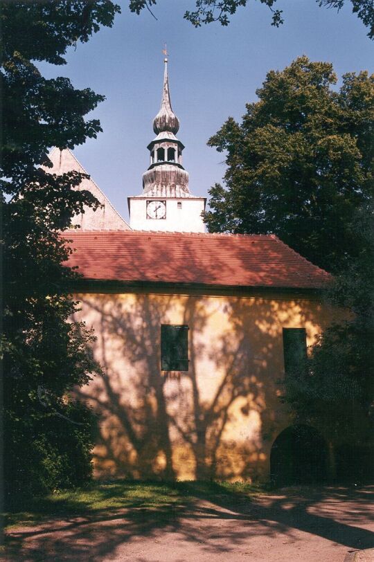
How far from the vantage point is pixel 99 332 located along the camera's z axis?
1694 cm

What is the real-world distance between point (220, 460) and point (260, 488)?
1.39m

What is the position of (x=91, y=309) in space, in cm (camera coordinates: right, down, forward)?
(-295, 89, 1711)

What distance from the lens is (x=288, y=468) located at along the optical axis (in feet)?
55.2

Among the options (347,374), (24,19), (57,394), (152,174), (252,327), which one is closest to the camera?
(24,19)

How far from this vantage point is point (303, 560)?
7781mm

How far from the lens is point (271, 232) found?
26.1 m

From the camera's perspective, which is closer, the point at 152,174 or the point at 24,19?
the point at 24,19

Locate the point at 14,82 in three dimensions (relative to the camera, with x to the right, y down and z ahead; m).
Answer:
(-3.29, -3.81, 10.63)

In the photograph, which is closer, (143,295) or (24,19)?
(24,19)

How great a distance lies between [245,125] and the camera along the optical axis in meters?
26.9

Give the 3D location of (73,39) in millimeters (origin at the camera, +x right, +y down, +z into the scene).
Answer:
(-2204, -4712, 10812)

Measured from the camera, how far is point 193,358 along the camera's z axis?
17156mm

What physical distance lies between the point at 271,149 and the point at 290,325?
9.31m

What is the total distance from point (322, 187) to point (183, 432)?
12.4 metres

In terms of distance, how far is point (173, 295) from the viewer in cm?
1739

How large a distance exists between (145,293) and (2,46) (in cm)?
882

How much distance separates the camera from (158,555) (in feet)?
28.0

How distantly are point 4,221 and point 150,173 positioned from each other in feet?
133

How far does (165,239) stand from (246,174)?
721cm

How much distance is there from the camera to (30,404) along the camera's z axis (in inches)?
464

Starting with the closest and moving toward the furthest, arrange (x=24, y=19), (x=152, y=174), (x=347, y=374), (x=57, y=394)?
(x=24, y=19) < (x=57, y=394) < (x=347, y=374) < (x=152, y=174)

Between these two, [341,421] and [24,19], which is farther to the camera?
[341,421]
